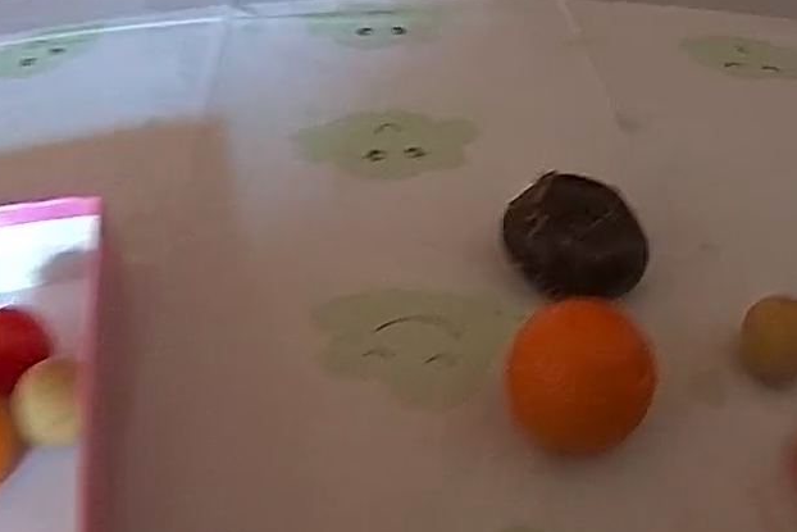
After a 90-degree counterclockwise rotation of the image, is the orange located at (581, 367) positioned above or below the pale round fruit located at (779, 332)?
below
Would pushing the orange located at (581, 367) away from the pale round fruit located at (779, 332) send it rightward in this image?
no
